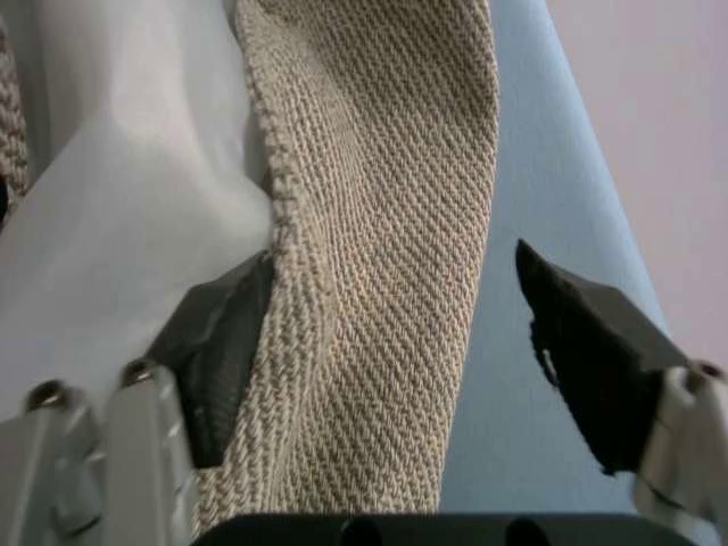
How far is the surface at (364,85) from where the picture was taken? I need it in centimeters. 19.9
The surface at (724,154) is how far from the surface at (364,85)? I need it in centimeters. 54.6
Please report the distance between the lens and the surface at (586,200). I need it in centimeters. 40.7
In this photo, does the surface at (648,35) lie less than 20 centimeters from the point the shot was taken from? no
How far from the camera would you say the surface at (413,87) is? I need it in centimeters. 19.6
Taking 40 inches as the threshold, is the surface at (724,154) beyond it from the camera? no
